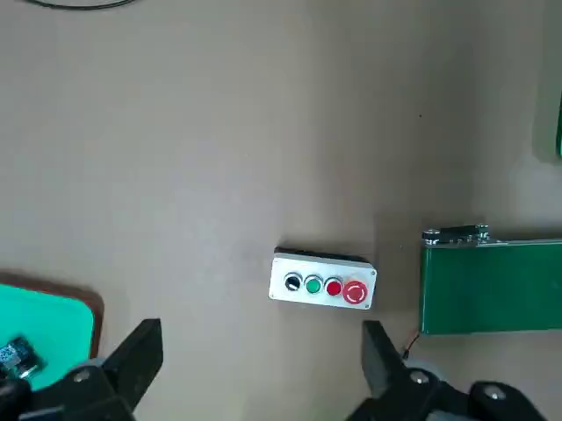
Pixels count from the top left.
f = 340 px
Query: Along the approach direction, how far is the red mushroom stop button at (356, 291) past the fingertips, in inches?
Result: 14.7 inches.
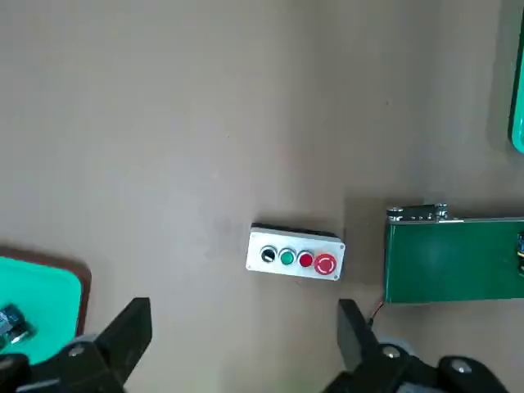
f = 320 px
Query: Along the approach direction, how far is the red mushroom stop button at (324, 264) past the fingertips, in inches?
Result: 15.1 inches.
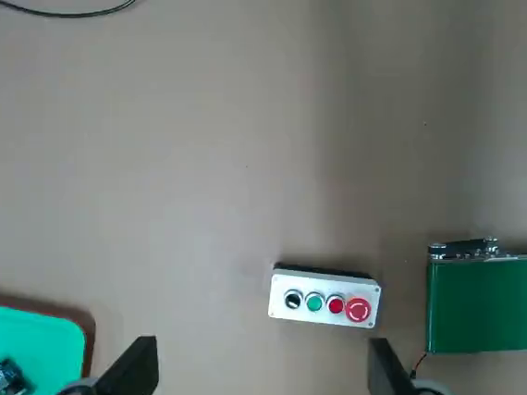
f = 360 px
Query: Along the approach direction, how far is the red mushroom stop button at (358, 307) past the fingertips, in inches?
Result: 14.8 inches.
